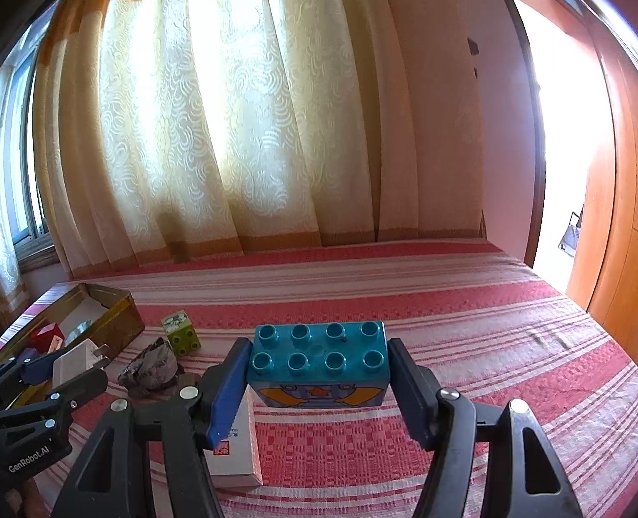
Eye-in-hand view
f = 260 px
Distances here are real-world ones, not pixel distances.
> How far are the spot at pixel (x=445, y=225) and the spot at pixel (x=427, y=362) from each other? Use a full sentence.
The direct distance between the spot at pixel (x=445, y=225) and the spot at pixel (x=427, y=362) works out to 14.0 inches.
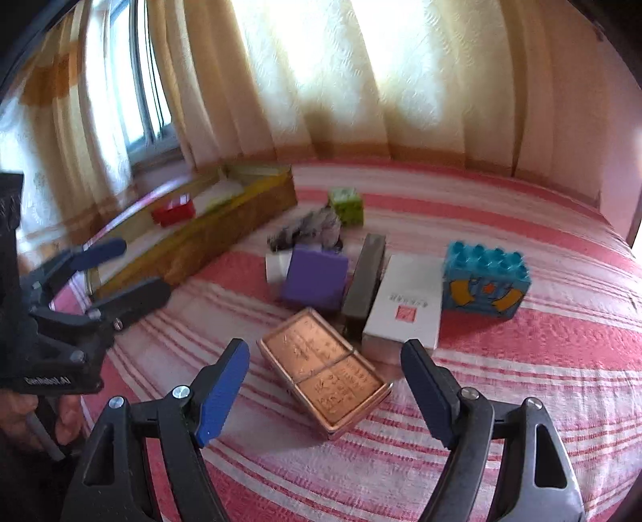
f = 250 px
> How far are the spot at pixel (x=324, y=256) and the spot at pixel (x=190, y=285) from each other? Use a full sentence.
The direct distance between the spot at pixel (x=324, y=256) and the spot at pixel (x=190, y=285) works out to 5.7 inches.
